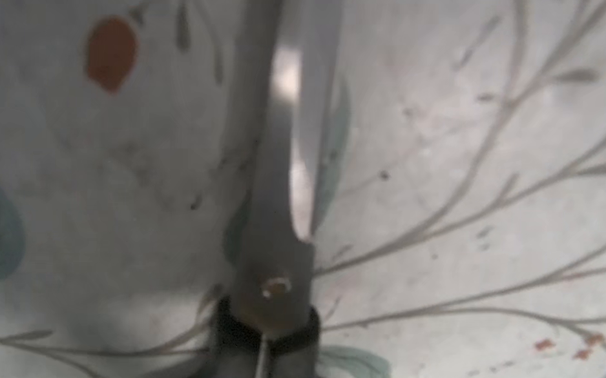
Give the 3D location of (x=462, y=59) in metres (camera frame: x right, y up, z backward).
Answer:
(0.018, 0.014, -0.055)

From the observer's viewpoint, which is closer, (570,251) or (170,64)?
(170,64)

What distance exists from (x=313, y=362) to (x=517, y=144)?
0.048 metres

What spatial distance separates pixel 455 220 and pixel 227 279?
3.7 centimetres

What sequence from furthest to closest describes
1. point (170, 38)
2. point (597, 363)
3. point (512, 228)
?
point (597, 363) > point (512, 228) > point (170, 38)

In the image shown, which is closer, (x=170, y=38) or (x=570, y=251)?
(x=170, y=38)

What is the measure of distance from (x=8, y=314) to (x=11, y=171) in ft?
0.105

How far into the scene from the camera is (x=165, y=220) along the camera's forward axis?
0.208 ft

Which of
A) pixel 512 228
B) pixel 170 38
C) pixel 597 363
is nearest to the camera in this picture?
pixel 170 38

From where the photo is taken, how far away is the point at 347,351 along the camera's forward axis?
0.287 ft

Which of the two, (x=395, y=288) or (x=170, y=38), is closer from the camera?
(x=170, y=38)

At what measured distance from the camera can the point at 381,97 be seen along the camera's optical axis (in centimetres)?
5.7

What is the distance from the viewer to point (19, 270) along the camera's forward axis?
66 millimetres

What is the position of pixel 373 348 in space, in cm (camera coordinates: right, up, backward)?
(1.4, -3.1, -8.8)

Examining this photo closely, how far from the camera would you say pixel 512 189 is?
0.067m

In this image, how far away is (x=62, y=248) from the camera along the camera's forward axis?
6.4 centimetres

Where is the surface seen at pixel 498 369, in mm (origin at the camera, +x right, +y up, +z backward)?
(42, -38, -97)

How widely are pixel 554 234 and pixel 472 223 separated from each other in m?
0.014

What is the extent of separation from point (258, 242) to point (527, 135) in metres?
0.039

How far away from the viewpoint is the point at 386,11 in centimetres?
5.1

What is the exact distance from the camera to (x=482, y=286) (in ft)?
0.262

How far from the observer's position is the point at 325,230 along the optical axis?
0.068 metres

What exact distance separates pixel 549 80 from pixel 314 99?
28mm
